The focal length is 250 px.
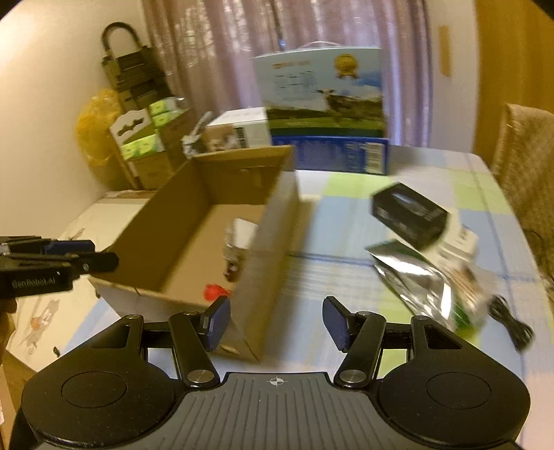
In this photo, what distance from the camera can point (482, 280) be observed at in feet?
0.870

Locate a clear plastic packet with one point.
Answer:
[235,252]

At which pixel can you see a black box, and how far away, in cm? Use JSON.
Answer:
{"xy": [410, 215], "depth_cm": 37.3}

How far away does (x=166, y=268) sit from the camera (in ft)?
1.408

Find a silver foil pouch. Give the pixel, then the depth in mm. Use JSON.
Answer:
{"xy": [416, 277], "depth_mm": 301}

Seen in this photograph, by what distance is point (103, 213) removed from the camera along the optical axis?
130.5 cm

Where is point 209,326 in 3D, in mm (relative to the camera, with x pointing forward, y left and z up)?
(92, 25, -33)

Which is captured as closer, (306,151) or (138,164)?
(306,151)

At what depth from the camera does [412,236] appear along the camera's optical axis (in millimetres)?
371

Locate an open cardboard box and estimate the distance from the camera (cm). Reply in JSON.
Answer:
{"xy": [263, 242], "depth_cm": 29.7}

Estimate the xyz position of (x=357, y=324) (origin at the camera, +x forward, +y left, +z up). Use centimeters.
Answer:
(9.2, -3.1, -3.2)

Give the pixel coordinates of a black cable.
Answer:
(512,322)

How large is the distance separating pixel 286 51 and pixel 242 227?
39.7 cm

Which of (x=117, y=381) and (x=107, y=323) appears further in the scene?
(x=107, y=323)

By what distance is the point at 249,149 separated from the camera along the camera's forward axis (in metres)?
0.454

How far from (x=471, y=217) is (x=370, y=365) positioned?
0.494m

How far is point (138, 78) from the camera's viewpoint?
144.3cm

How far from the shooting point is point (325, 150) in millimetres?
561

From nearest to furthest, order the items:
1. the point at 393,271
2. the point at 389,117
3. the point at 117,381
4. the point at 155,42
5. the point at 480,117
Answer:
the point at 117,381, the point at 393,271, the point at 480,117, the point at 389,117, the point at 155,42

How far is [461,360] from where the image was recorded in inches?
2.12

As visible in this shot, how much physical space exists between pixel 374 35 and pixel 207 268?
4.675 feet

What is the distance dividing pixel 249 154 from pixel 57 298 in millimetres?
1099
